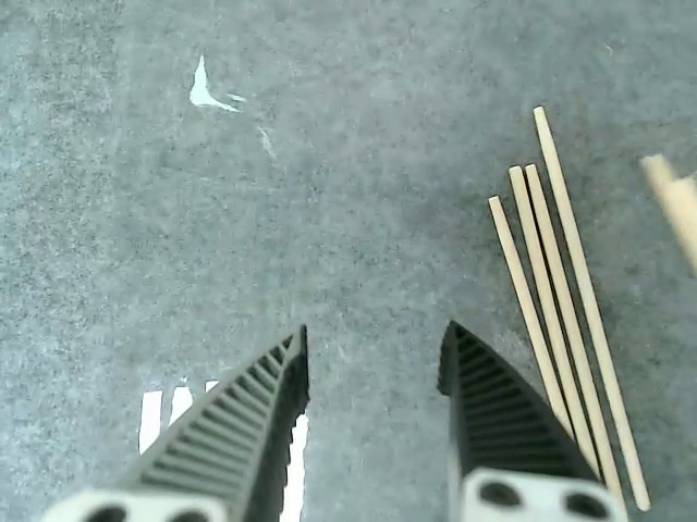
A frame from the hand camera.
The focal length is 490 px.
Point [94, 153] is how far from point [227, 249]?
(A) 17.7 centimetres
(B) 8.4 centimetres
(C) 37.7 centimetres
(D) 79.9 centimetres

(B)

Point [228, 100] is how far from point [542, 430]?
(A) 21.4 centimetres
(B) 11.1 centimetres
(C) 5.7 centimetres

(A)

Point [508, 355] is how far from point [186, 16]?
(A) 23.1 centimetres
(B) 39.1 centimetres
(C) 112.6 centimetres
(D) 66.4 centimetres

(A)

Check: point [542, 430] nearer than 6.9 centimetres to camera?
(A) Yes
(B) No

(B)

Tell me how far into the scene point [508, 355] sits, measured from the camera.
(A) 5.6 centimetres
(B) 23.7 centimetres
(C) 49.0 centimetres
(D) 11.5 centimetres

(B)

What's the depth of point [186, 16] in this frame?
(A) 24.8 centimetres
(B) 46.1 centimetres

(A)

